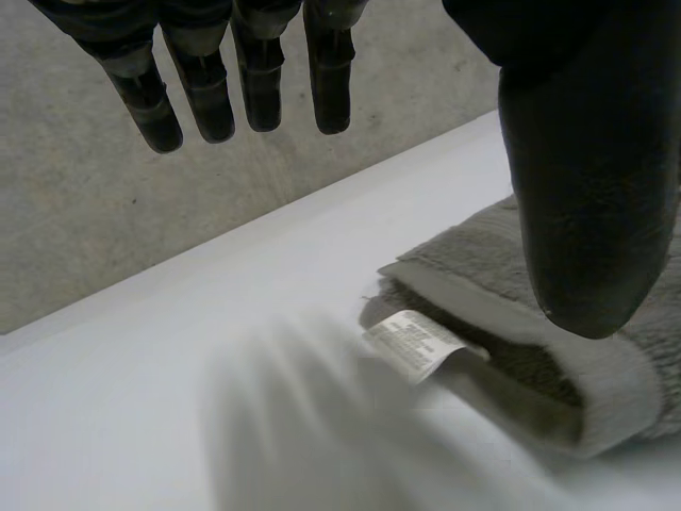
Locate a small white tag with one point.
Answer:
[416, 342]

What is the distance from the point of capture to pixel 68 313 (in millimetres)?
564

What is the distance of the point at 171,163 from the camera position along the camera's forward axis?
626 mm

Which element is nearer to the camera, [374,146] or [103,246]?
[103,246]

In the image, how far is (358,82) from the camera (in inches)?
28.22

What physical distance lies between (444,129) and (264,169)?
36.2 cm

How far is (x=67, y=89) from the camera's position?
21.84 inches

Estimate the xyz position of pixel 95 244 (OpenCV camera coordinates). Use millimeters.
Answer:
(-361, -22, 608)

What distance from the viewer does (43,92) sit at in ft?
1.788

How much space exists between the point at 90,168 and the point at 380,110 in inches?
18.62

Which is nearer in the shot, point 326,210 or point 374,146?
point 326,210

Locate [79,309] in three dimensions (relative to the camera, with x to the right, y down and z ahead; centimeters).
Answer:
(-35.7, 6.8, 56.5)

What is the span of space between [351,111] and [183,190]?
1.024 feet

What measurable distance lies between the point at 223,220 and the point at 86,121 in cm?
23.1

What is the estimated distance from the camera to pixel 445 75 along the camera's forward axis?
0.783 meters

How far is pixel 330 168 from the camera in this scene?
72.9 centimetres

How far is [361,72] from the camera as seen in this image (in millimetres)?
716
